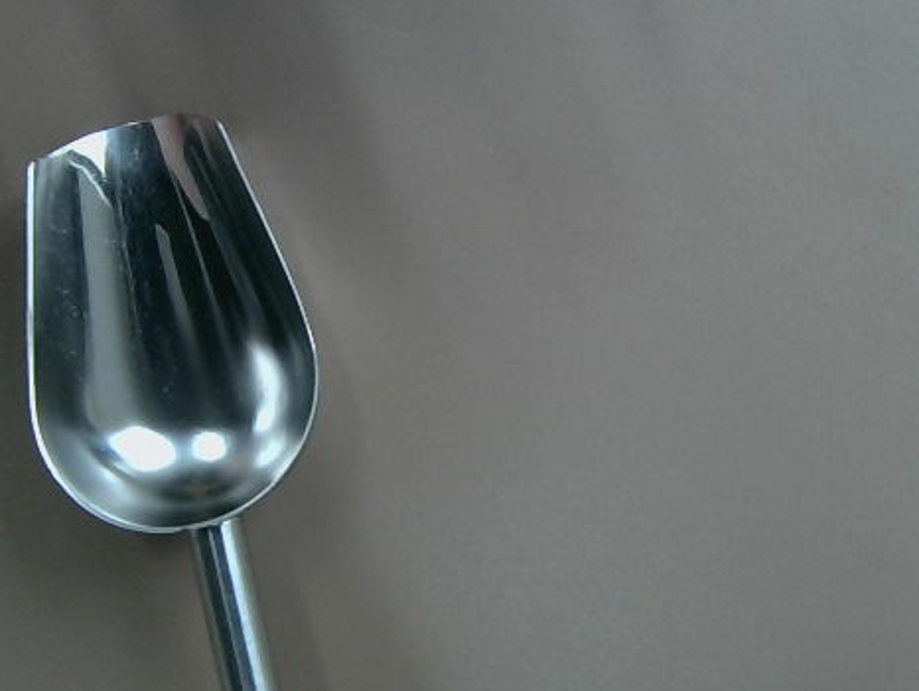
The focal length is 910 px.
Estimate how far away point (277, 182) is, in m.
0.345
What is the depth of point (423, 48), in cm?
34.2
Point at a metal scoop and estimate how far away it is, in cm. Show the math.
Location: (164, 338)
Edge pixels: (44, 460), (292, 460)
Apparent size = 292 - 44 = 248 px
Actual size ≈ 8.2 cm
Depth = focal length × actual size / apparent size = 910 × 8.2 / 248 = 30.1 cm
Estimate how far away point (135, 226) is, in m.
0.328
